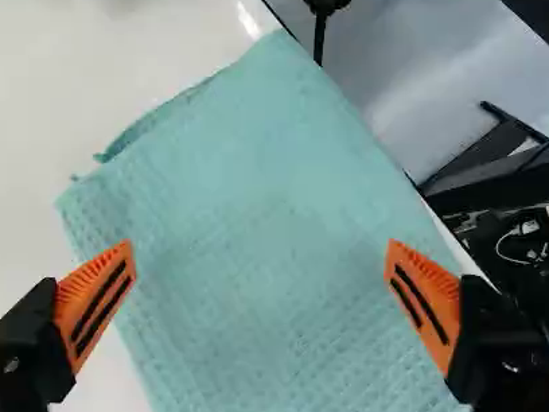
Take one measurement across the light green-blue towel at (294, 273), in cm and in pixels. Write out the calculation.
Real span: about 19.2 cm
Edge pixels: (131, 350), (426, 213)
Span in the image = sqrt((426 - 131)^2 + (350 - 213)^2) = 325 px
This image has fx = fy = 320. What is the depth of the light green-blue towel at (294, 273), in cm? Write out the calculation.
Distance from the camera = focal length * real span / span in the image = 320 * 19.2 / 325 = 18.9 cm
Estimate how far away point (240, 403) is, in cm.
17.5
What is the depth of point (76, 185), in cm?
20.5
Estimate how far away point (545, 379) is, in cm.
9.4
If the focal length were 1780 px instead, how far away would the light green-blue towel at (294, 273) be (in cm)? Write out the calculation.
Distance from the camera = focal length * real span / span in the image = 1780 * 19.2 / 325 = 105.2 cm
